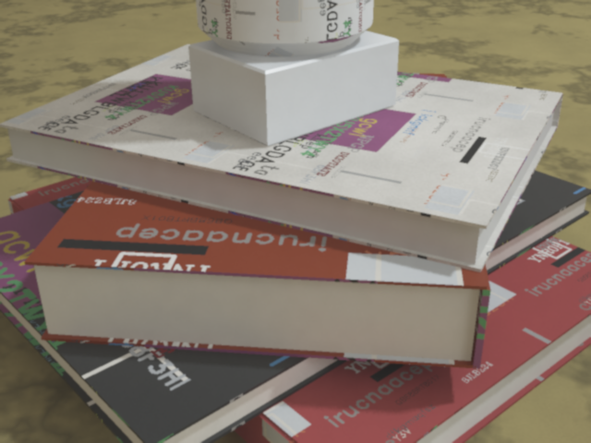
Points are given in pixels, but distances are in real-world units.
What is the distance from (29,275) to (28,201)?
84 mm

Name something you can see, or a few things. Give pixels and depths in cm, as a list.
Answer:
- book [317, 180]: 21.9 cm

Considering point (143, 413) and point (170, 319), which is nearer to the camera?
point (143, 413)

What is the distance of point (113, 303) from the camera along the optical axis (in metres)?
0.213

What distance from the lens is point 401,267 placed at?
20.3 cm

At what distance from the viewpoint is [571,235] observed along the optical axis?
32.7 cm

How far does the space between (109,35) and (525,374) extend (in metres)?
0.524

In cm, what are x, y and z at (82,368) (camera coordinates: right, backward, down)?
(-6.0, -20.9, 4.2)

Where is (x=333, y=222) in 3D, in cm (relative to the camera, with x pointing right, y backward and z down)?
(1.1, -21.7, 0.0)

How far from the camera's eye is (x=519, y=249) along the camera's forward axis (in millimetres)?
282

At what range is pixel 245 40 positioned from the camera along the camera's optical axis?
238mm

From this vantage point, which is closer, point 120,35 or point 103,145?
point 103,145

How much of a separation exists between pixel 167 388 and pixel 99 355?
26mm

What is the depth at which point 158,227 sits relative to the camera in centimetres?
22.4

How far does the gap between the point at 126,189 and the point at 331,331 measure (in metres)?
0.088

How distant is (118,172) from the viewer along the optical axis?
0.249 metres

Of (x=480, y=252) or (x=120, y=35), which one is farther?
(x=120, y=35)

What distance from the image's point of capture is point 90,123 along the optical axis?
0.263 meters
